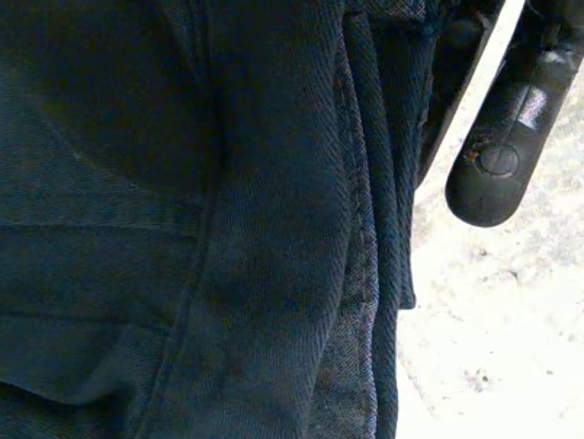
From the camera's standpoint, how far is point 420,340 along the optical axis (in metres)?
0.655

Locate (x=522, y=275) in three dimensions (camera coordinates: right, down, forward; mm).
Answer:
(244, 59, 599)

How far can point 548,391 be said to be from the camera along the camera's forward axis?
580mm

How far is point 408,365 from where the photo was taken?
0.661m

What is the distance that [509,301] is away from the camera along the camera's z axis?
605 mm

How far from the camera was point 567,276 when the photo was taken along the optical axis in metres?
0.575

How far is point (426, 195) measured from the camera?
2.168 feet

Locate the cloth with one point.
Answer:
[141,228]

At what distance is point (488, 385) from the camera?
61.3 centimetres

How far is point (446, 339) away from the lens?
64.0 cm
